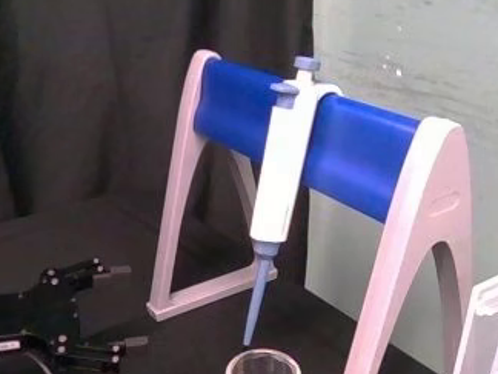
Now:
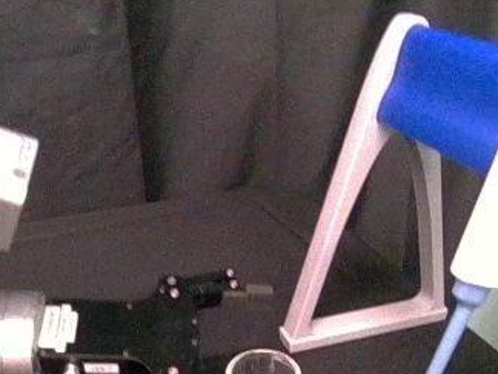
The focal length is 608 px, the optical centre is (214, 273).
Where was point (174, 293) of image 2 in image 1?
[54, 281]
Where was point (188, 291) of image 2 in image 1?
[65, 279]
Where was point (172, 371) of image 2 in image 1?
[62, 338]
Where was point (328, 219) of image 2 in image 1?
[169, 211]
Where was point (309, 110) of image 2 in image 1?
[151, 121]
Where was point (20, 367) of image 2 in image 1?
out of view
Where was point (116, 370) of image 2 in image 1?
[17, 345]
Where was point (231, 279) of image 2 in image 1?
[97, 265]
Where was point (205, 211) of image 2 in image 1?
[72, 219]
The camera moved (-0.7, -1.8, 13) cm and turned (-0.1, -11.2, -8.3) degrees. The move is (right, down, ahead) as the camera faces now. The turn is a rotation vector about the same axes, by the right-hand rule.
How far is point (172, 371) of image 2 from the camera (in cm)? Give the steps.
Match in image 1: (62, 338)
Lens distortion: small
Corrected for the turn = (62, 338) rotated by (0.1, 11.2, 8.3) degrees = (176, 322)
Disparity in y = 322 − 371 = -49 px
Pixels from centre = 322 − 273 = 49 px
Depth = (focal length × move down − pixels from centre × move ahead) ÷ disparity = (608 × (-1.8) − 49 × 13) ÷ (-49) = (-1094.4 − 637) ÷ (-49) = -1731.4 ÷ (-49) = 35.3 cm
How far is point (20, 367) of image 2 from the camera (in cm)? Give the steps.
Match in image 1: out of view, so can't triangulate
Estimated depth ≈ 35.9 cm
